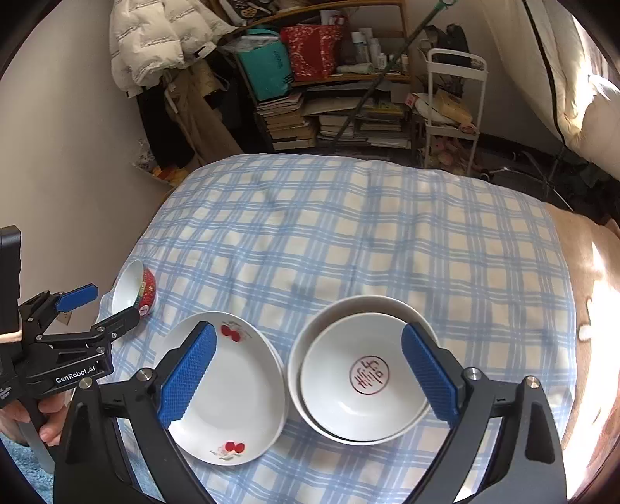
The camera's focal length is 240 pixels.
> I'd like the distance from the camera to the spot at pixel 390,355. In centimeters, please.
21.1
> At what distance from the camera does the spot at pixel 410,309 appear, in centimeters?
19.4
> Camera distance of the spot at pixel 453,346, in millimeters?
216
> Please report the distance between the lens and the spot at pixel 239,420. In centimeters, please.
22.3
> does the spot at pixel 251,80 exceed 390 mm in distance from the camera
Yes
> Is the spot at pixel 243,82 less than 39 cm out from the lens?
No
